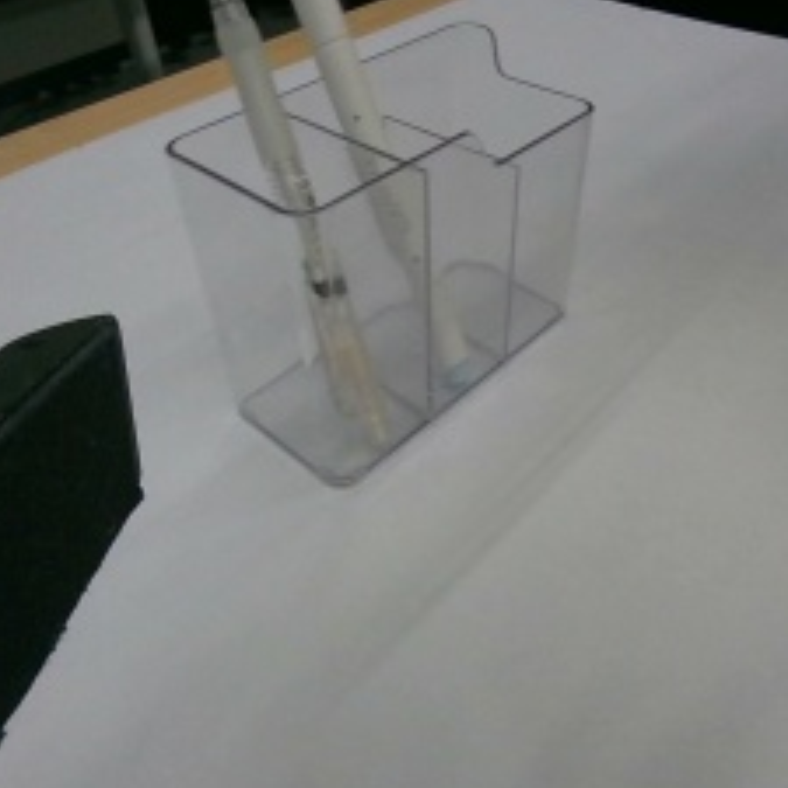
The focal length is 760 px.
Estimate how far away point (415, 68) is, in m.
0.264
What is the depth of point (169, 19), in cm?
232.9
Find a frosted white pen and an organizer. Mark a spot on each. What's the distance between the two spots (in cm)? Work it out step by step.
Frosted white pen: at (358, 120), depth ≈ 23.8 cm
Organizer: at (446, 236), depth ≈ 22.1 cm
Offset in the image plane ≈ 4.8 cm
Depth offset = 23.8 - 22.1 = 1.7 cm
Distance = sqrt(offset in the image plane^2 + depth offset^2) = sqrt(4.8^2 + 1.7^2) = 5.1 cm
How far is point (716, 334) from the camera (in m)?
0.297
